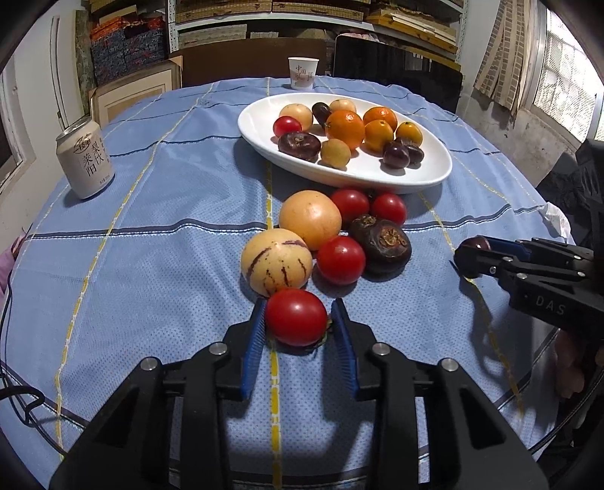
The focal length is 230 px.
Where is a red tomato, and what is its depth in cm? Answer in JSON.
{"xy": [294, 313], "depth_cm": 10.5}
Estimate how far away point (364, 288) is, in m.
0.145
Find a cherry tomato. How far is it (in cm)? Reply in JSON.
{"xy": [389, 206], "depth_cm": 16.5}
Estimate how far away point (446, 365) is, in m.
0.061
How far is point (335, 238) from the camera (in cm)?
13.7
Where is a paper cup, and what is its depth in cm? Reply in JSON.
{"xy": [302, 68], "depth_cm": 41.6}
